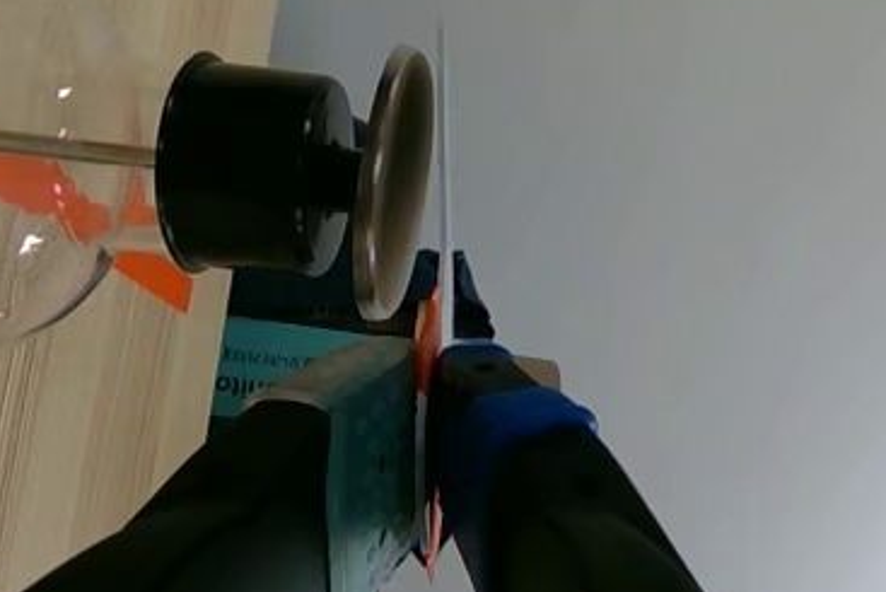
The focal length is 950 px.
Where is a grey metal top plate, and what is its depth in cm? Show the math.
Location: (394, 180)
Endpoints: (371, 320), (415, 51)
Span in the image = √((415 - 371)² + (320 - 51)²) = 273 px
True span ≈ 4.6 cm
Depth = focal length · true span / span in the image = 950 · 4.6 / 273 = 16.0 cm
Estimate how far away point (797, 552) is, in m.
1.33
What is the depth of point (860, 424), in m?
1.21
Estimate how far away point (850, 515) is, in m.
1.28
